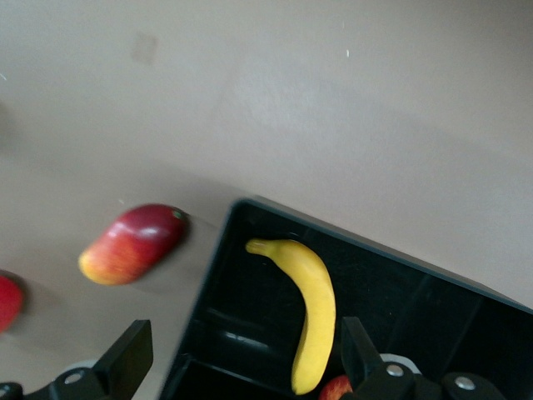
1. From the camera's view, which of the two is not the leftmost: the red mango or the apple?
the apple
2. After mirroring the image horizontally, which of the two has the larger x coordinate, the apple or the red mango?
the red mango
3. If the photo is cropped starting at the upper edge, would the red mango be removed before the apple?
yes
